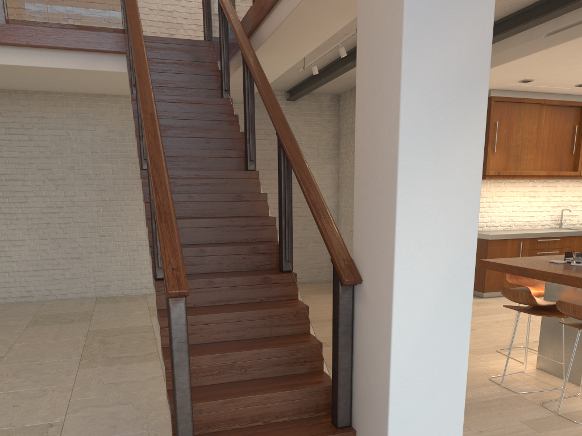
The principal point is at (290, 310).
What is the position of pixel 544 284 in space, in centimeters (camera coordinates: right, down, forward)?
(228, -24, 447)

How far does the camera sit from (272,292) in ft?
11.6

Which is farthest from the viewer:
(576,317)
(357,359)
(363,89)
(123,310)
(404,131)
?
(123,310)

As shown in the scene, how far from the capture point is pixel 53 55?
17.8 ft

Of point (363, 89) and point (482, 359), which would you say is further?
point (482, 359)

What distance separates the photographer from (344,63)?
5799 mm

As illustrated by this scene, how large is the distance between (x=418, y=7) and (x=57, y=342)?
4.58 meters

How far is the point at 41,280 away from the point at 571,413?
678 centimetres

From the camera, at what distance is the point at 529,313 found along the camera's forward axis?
3631 mm

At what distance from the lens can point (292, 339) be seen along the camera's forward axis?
3267mm

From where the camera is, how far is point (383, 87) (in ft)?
7.33

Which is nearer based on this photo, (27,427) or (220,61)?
(27,427)

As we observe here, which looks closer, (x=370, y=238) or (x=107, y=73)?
(x=370, y=238)

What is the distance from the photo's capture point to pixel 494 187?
7402mm

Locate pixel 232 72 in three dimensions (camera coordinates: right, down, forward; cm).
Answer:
(-57, -230, 479)

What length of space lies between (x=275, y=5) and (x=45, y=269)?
4926 mm

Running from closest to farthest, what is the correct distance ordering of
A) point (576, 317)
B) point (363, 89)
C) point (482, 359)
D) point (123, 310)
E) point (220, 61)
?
point (363, 89), point (576, 317), point (482, 359), point (220, 61), point (123, 310)

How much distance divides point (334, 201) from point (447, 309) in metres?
6.17

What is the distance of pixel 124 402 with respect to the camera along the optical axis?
143 inches

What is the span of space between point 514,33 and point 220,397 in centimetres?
428

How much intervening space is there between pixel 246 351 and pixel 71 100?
5.60 m

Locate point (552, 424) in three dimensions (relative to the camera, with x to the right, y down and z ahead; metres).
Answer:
(1.70, 0.74, 3.22)

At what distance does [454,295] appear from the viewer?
94.7 inches
